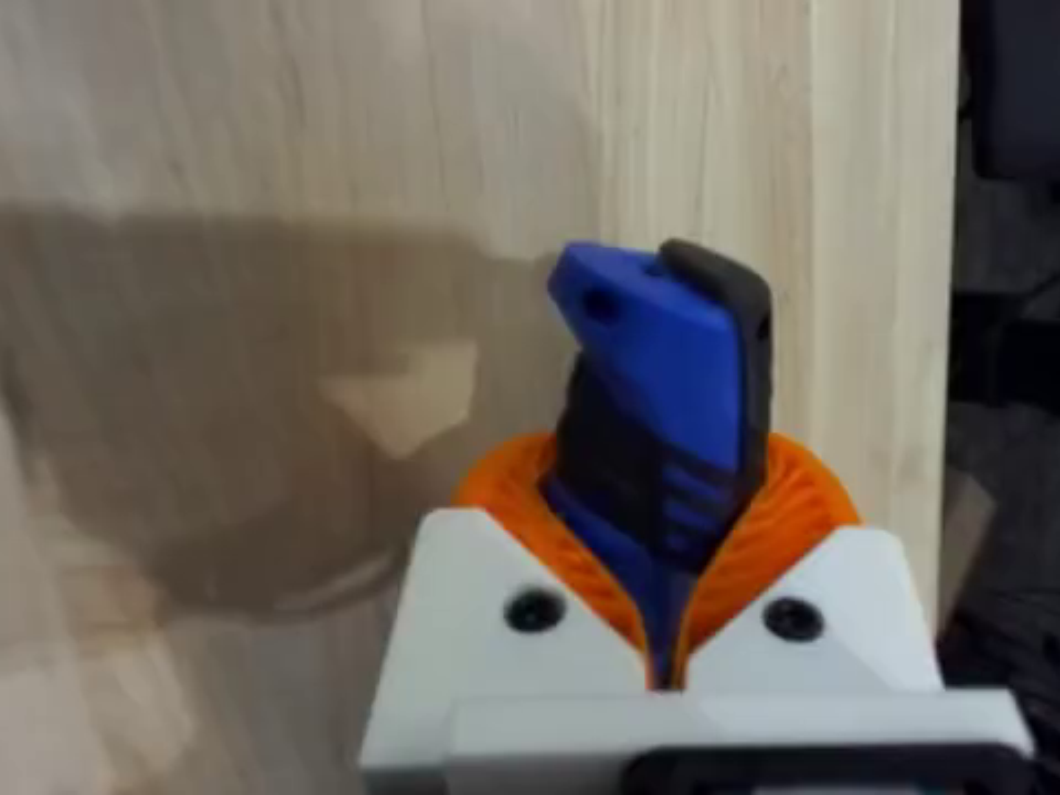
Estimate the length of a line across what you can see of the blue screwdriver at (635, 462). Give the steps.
True size: about 4.5 cm
Opposite edges: (556, 460), (765, 466)
Size in the image = sqrt((765 - 556)^2 + (466 - 460)^2) = 209 px
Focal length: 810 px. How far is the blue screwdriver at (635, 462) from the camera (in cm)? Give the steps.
Distance = focal length * true size / size in the image = 810 * 4.5 / 209 = 17.4 cm
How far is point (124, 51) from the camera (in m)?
0.17
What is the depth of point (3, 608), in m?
0.18
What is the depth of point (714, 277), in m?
0.17
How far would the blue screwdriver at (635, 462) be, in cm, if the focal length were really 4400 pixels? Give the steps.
Distance = focal length * true size / size in the image = 4400 * 4.5 / 209 = 94.7 cm
